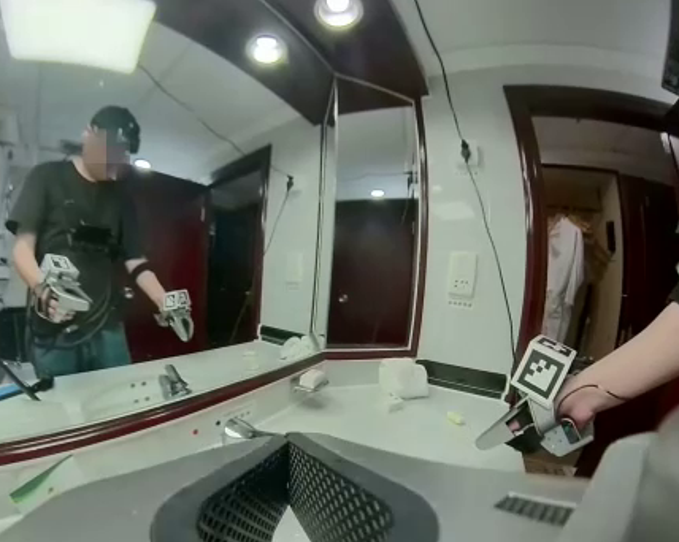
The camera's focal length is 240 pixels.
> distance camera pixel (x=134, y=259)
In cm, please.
70.5
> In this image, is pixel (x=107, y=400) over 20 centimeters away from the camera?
yep
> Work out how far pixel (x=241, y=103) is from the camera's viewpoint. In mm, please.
1180
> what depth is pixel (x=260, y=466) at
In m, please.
0.067
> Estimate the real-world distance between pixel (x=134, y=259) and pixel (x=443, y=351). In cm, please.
122.2
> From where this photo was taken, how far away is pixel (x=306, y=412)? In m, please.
0.572
